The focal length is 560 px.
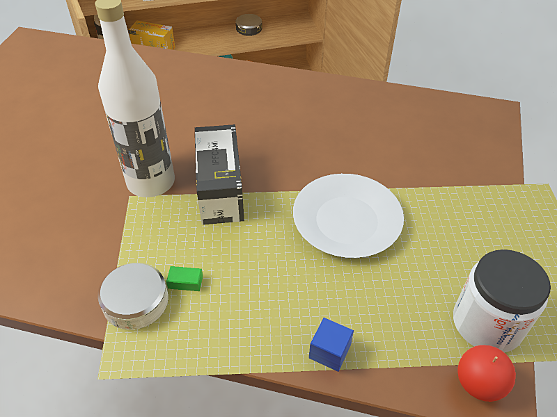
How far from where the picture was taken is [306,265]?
78.2 cm

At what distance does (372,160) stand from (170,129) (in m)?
0.35

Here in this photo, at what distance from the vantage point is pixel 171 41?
5.696ft

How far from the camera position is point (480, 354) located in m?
0.64

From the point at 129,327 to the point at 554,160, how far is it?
2051 millimetres

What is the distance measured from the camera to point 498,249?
80.3 centimetres

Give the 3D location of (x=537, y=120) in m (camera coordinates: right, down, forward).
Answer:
(1.112, -0.378, 2.419)

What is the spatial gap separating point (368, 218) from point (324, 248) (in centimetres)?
9.7

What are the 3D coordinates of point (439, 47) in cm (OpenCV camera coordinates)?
(79.6, -79.6, 277.8)

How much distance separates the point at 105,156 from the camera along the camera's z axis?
0.92m

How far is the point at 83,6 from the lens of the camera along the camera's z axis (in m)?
1.58

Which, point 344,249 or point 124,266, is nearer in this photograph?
point 124,266

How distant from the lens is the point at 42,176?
89.2 cm

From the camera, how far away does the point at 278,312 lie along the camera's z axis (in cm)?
73.3

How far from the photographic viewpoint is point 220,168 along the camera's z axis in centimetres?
80.1

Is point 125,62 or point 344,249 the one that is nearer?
point 125,62

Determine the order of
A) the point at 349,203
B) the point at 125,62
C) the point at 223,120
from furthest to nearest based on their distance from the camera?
the point at 223,120 → the point at 349,203 → the point at 125,62

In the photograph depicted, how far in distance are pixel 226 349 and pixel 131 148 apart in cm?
30.8

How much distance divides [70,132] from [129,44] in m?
0.32

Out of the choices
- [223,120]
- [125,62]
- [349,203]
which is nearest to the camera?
[125,62]

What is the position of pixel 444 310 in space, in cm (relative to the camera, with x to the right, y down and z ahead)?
(21.7, 13.3, 73.7)

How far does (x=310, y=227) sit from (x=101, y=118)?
438 mm
